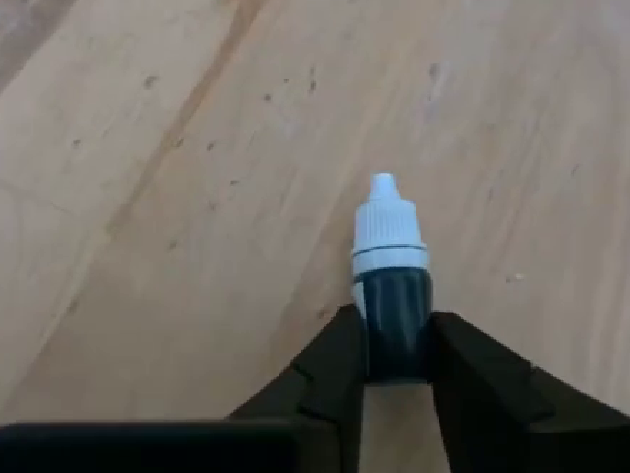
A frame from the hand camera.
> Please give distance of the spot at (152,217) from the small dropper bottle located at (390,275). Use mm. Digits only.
63
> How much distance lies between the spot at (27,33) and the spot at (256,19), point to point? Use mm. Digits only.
63
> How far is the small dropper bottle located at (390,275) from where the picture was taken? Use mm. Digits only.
95
